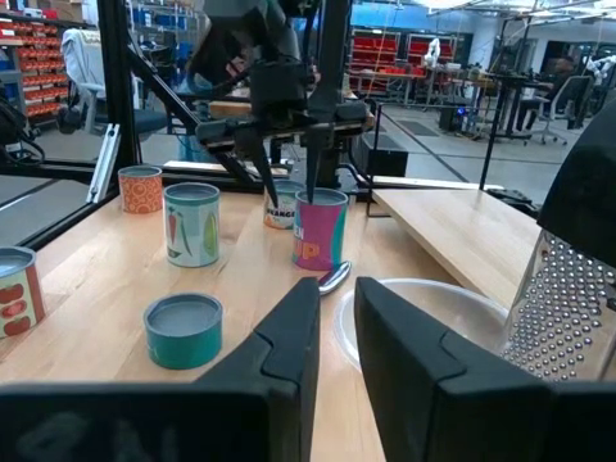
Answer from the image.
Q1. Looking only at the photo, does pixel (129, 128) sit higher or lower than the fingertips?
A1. higher

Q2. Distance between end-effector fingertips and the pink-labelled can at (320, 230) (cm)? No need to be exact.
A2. 37

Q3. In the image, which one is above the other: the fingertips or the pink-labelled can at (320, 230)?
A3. the pink-labelled can at (320, 230)

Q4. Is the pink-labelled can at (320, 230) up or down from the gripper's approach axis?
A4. down

